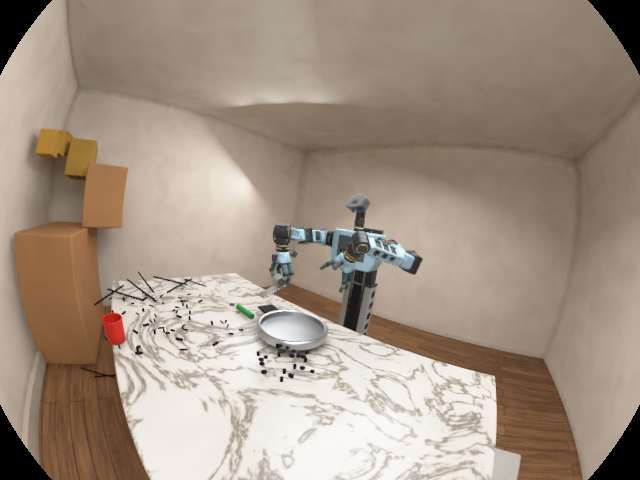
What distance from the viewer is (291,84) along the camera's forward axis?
5.642 ft

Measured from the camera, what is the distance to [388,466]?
0.29 metres

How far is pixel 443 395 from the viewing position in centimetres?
54.0

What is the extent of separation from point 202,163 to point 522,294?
4513 mm

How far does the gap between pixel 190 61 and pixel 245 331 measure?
2.17m

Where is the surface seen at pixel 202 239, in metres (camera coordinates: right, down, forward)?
(-1.645, -0.007, 2.735)

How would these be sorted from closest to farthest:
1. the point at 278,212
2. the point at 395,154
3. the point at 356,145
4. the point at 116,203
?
1. the point at 116,203
2. the point at 395,154
3. the point at 356,145
4. the point at 278,212

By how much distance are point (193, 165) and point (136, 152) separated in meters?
0.83

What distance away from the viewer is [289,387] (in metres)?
0.58

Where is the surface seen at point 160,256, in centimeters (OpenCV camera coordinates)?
(-205.8, 21.3, 226.9)

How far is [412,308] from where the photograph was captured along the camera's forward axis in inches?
108.10

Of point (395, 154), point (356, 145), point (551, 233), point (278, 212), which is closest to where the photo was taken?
point (551, 233)

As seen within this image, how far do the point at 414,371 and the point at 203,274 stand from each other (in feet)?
9.68

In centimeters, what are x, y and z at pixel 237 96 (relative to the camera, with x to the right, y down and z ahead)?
(-92.8, -161.5, 194.8)

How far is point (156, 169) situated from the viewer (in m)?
2.05

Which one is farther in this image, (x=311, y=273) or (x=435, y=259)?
(x=311, y=273)

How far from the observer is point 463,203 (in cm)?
233.6

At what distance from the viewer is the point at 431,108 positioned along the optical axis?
1.71 metres

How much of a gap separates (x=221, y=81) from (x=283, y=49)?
0.83 m

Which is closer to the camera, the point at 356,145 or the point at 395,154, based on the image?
the point at 395,154

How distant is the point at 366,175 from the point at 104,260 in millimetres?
3839

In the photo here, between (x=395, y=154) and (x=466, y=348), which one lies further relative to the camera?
(x=395, y=154)

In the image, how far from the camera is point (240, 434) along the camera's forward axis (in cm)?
35.9
